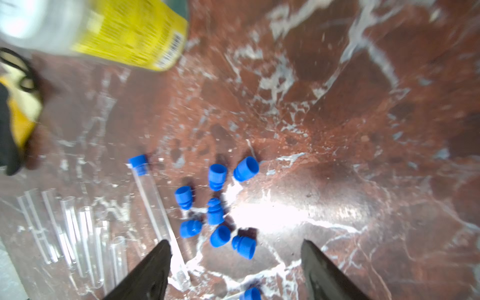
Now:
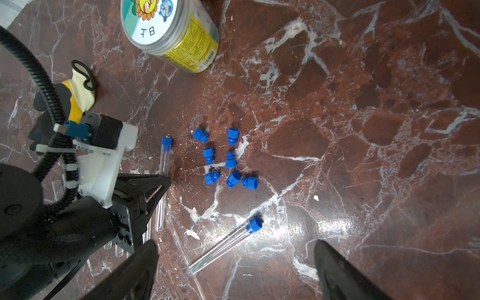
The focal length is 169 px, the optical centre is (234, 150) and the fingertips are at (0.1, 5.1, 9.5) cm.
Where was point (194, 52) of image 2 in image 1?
[136, 43]
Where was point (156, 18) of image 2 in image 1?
out of view
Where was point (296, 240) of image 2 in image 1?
out of view
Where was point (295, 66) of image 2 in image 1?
[326, 66]
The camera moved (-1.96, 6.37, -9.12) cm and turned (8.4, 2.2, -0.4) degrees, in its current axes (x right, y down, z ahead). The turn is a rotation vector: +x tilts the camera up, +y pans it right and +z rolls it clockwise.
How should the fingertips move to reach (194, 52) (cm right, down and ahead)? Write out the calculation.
In image 1: (136, 43)
Lens distortion: small
Corrected for the turn = (136, 43) rotated by (-8.4, -2.2, 0.4) degrees = (136, 72)
Shift in x = 136 − 194 = -58 px
Pixels from centre = 136 − 234 = -98 px
Depth = (focal length × move right − pixels from centre × move ahead) ÷ shift = (169 × (-1.96) − (-98) × (-9.12)) ÷ (-58) = (-331.24 − 893.76) ÷ (-58) = -1225 ÷ (-58) = 21.1 cm
Right of the camera ≈ -5.0 cm
Down from the camera ≈ -11.5 cm
From the fingertips = (right, down, depth) − fingertips = (-5.0, -11.5, 21.1) − (0.1, 5.1, 9.5) = (-5.1, -16.6, 11.6) cm
Between the fingers? no
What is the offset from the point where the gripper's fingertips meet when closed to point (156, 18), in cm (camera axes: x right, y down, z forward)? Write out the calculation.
In image 1: out of view, so can't triangulate
Depth ≈ 17.2 cm
Right of the camera ≈ -7.9 cm
Down from the camera ≈ -12.6 cm
From the fingertips = (right, down, depth) − fingertips = (-7.9, -12.6, 17.2) − (0.1, 5.1, 9.5) = (-8.0, -17.7, 7.7) cm
Between the fingers? no
